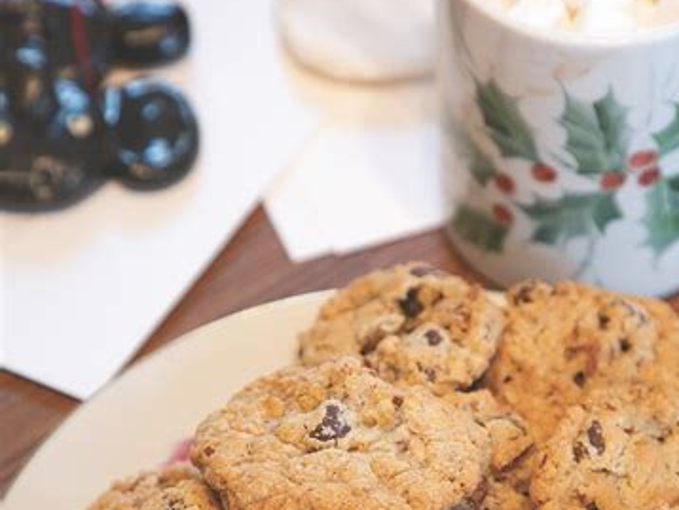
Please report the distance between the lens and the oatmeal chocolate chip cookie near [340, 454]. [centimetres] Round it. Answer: approximately 50 cm
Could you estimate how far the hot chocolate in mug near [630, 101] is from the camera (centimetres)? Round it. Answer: approximately 56 cm
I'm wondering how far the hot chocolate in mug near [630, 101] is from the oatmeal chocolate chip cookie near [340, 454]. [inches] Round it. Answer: approximately 5 in
